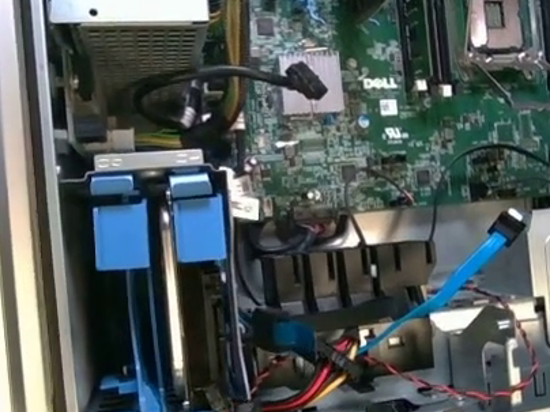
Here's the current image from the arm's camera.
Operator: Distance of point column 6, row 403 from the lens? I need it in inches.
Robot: Somewhere near 13.9 in.
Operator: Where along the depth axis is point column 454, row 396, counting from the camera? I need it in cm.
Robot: About 29.7 cm.
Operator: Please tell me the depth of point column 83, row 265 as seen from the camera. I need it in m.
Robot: 0.236 m.
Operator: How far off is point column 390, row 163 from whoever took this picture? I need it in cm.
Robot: Estimated at 39.8 cm.
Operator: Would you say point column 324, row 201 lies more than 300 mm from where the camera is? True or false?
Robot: True.
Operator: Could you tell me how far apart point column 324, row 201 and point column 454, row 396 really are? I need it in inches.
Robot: Just about 6.1 in.
